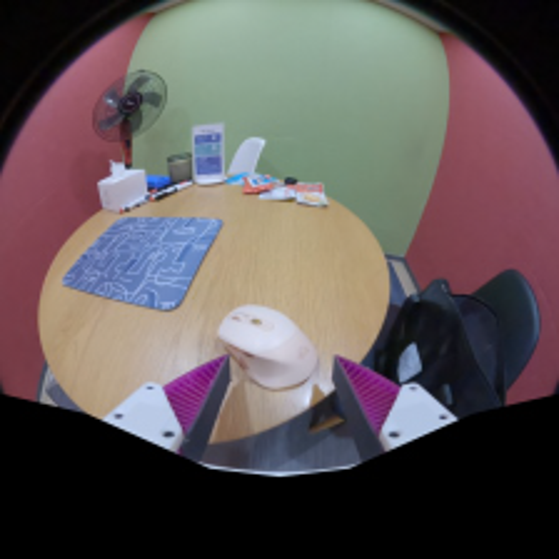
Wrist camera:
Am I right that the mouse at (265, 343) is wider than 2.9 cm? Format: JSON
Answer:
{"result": true}
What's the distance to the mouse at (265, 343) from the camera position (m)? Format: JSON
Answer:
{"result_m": 0.198}
